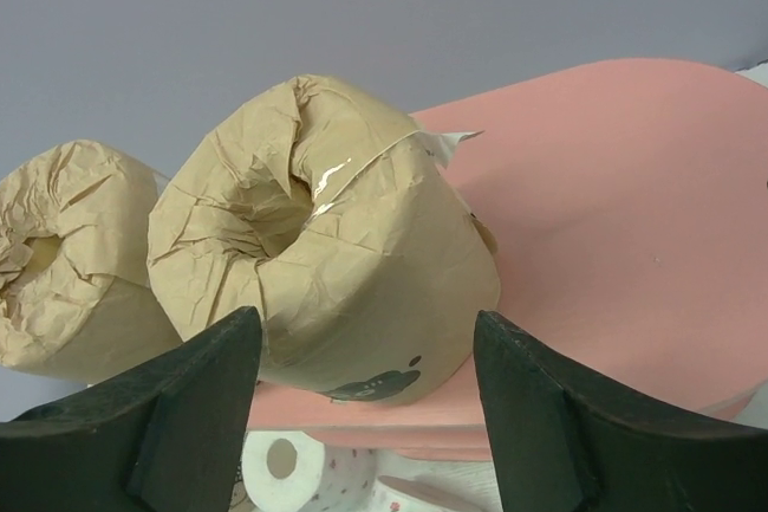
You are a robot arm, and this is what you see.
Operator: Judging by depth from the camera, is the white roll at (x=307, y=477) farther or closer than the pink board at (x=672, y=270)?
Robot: farther
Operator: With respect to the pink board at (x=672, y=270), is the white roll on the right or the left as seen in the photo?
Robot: left
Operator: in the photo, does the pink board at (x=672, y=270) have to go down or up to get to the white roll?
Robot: down
